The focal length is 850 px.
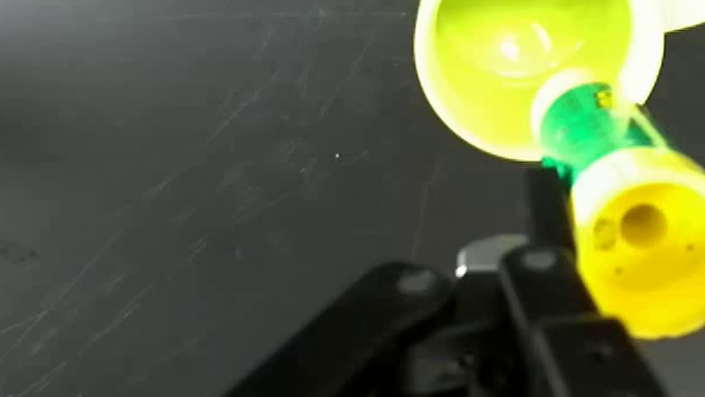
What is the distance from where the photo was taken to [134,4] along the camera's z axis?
0.391m

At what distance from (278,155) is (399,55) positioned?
77mm

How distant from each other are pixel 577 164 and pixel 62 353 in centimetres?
38.2

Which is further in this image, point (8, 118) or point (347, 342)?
point (8, 118)

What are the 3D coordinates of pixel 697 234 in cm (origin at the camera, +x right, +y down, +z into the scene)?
(6.0, 0.7, 14.1)

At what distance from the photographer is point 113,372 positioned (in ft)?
1.578

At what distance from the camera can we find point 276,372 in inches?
4.14

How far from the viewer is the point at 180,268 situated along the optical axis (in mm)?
449

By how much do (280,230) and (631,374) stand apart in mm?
349

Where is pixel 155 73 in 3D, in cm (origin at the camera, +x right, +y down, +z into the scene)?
(-8.9, -5.8, 40.4)

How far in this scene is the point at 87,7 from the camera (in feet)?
1.290

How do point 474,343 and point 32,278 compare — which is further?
point 32,278

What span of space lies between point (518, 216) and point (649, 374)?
0.333 meters

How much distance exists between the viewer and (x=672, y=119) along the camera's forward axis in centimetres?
39.1

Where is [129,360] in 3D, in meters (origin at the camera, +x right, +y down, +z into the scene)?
(-0.114, 0.084, 0.477)

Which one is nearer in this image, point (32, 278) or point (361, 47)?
point (361, 47)

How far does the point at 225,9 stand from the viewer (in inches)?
15.26

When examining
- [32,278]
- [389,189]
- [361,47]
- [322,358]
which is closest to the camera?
[322,358]

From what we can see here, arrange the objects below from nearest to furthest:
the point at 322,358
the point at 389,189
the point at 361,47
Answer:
the point at 322,358
the point at 361,47
the point at 389,189

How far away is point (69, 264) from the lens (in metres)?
0.453

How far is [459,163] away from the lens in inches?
16.15

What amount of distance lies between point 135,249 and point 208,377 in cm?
8.3

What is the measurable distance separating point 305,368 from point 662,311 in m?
0.070
